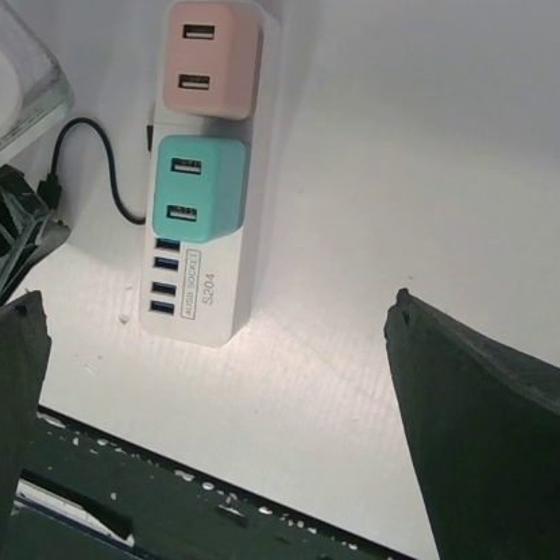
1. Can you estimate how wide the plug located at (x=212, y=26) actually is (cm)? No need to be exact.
About 4 centimetres
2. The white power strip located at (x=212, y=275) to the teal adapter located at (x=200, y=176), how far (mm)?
About 67 millimetres
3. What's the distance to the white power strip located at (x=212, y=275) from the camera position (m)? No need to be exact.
About 0.27 metres
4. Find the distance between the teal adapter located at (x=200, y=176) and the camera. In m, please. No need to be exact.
About 0.22 metres
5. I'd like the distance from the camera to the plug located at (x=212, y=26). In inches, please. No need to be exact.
About 8 inches
